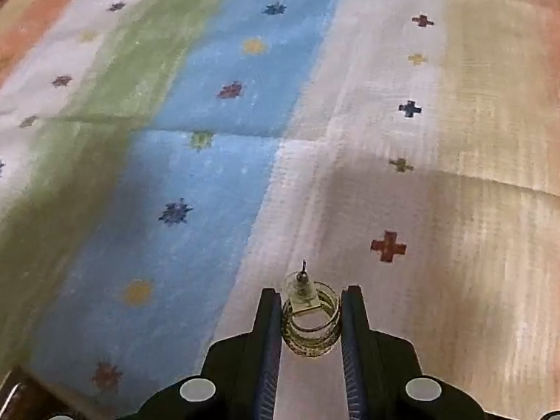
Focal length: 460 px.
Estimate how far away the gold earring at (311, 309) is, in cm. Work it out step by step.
Actual size: about 2.1 cm
Edge pixels: (309, 358), (313, 280)
Size in pixels = sqrt((313 - 309)^2 + (358 - 280)^2) = 78 px
Depth = focal length * actual size / size in pixels = 460 * 2.1 / 78 = 12.4 cm
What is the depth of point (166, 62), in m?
0.384
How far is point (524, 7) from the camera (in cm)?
39.5
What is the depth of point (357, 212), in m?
0.279
